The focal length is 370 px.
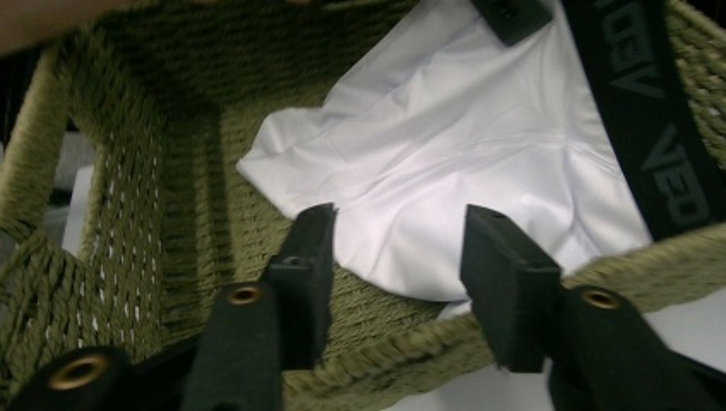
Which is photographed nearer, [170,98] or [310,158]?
[310,158]

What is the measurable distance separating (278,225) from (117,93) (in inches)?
5.23

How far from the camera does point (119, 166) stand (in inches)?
8.73

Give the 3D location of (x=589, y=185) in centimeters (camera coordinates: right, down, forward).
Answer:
(13.1, -1.1, 21.4)

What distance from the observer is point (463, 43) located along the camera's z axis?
8.28 inches

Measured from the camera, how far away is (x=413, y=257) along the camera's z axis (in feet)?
0.722

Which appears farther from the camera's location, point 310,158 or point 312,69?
point 312,69

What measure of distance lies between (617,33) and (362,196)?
161 mm

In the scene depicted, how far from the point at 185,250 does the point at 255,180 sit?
6.6 centimetres

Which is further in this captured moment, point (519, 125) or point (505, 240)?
point (519, 125)

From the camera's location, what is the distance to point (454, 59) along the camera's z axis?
0.215 meters

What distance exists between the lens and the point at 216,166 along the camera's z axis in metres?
0.282

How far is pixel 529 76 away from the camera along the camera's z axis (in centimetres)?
20.8

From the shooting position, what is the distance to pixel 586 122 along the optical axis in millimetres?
208

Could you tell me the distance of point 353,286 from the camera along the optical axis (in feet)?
0.772

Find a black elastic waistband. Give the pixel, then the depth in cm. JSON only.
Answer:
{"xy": [651, 129], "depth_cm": 19.1}

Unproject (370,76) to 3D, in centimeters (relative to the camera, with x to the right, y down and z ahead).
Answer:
(0.5, -8.5, 24.6)

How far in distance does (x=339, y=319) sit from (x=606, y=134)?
18.6 centimetres
